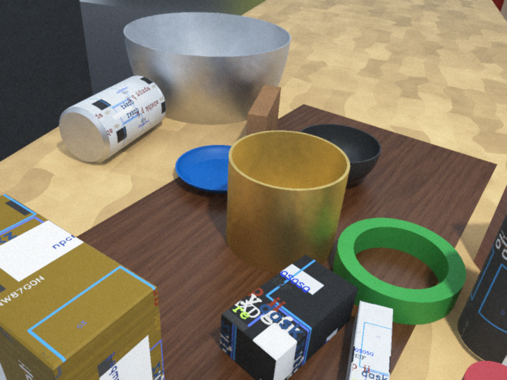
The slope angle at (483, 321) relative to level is 90°.
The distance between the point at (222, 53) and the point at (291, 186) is 39 cm.
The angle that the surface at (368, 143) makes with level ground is 82°.
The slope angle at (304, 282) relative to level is 0°.
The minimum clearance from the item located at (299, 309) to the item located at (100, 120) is 25 cm.
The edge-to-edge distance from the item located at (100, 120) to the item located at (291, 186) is 16 cm.
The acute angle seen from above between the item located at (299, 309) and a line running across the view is 46°.
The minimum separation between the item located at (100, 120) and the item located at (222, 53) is 1 cm.
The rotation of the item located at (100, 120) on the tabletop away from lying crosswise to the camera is 68°.
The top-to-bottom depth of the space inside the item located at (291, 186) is 8 cm.
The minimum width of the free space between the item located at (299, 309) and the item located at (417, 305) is 2 cm.
